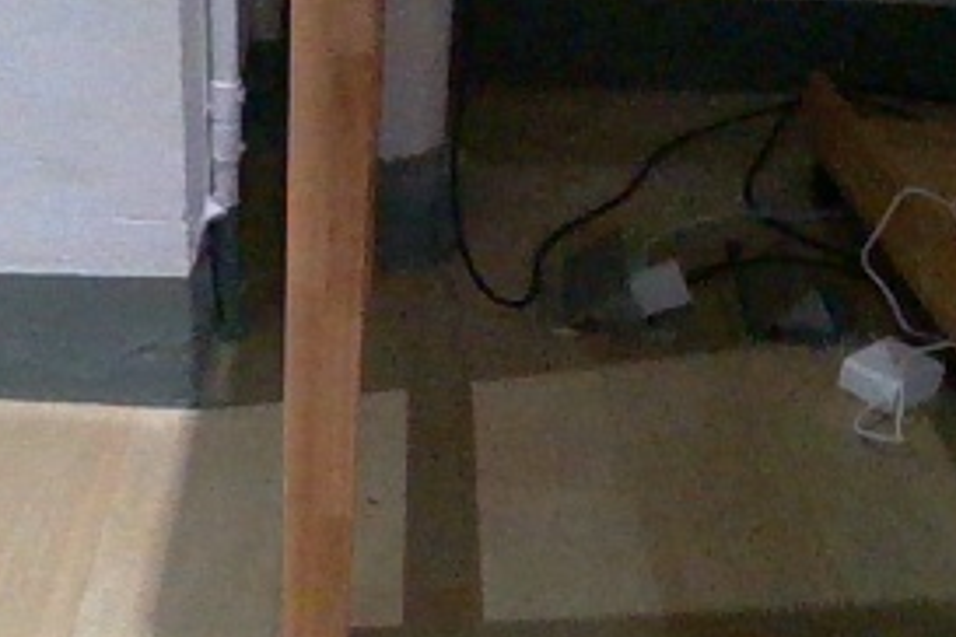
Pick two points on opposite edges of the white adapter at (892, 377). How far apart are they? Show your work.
Real size ≈ 6.8 cm
Opposite edges: (846, 357), (929, 394)
Size in the image = √((929 − 846)² + (394 − 357)²) = 91 px
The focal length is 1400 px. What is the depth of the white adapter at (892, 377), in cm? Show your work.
Distance = focal length × real size ÷ size in the image = 1400 × 6.8 ÷ 91 = 104.6 cm
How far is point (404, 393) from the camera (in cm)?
107.5
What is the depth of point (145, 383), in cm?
104.3
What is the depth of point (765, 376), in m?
1.13
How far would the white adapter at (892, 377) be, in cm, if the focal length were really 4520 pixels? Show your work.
Distance = focal length × real size ÷ size in the image = 4520 × 6.8 ÷ 91 = 337.8 cm
